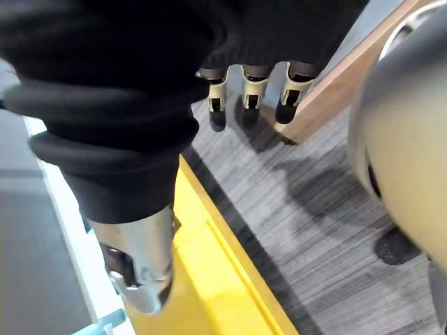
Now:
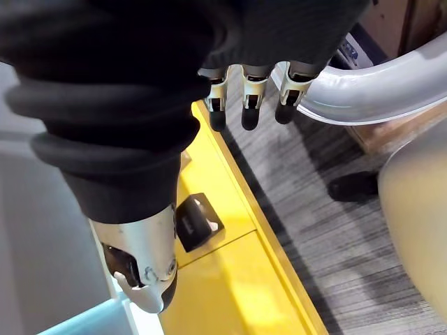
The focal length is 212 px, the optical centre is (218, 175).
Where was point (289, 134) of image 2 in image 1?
[239, 138]
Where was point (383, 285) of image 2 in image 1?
[336, 262]
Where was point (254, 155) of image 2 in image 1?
[213, 162]
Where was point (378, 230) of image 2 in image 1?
[322, 211]
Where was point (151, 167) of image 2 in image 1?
on the gripper
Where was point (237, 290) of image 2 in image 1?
[195, 283]
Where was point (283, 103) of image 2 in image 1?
on the gripper
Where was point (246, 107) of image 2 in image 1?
on the gripper
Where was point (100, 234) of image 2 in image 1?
on the gripper
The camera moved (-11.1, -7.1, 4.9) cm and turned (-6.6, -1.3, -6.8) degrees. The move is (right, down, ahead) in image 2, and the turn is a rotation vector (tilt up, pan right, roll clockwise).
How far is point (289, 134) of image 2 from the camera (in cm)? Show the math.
Same point in image 1: (239, 138)
Lens distortion: small
With the camera's turn undone = (239, 138) rotated by (6.6, 1.3, 6.8) degrees = (250, 115)
Disparity in x = 250 - 289 = -39 px
Pixels from centre = 250 - 218 = 32 px
Depth = (focal length * move right - pixels from centre * move ahead) / disparity = (212 * (-11.1) - 32 * 4.9) / (-39) = (-2353.2 - 156.8) / (-39) = -2510 / (-39) = 64.4 cm
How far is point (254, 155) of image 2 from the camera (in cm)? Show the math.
Same point in image 1: (213, 162)
Lens distortion: small
With the camera's turn undone = (213, 162) rotated by (6.6, 1.3, 6.8) degrees = (221, 137)
Disparity in x = 221 - 254 = -33 px
Pixels from centre = 221 - 218 = 3 px
Depth = (focal length * move right - pixels from centre * move ahead) / disparity = (212 * (-11.1) - 3 * 4.9) / (-33) = (-2353.2 - 14.7) / (-33) = -2367.9 / (-33) = 71.8 cm
